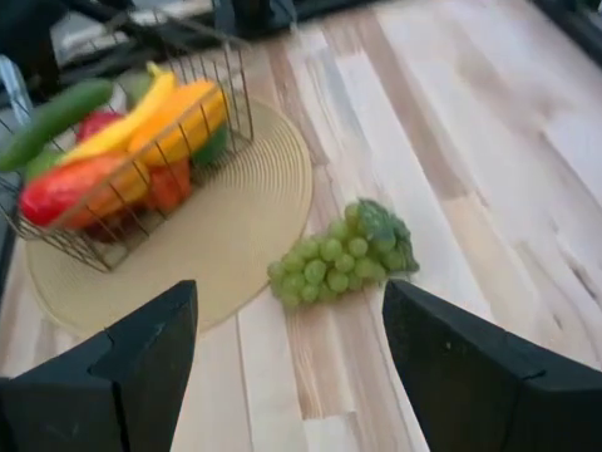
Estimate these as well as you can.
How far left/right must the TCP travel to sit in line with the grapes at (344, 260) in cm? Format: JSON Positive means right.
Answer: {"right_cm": 7}
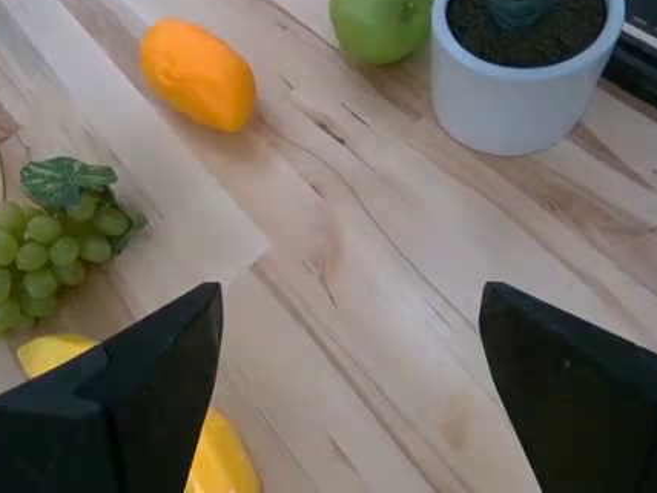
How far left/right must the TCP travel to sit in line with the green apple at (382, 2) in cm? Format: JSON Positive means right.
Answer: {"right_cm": 3}
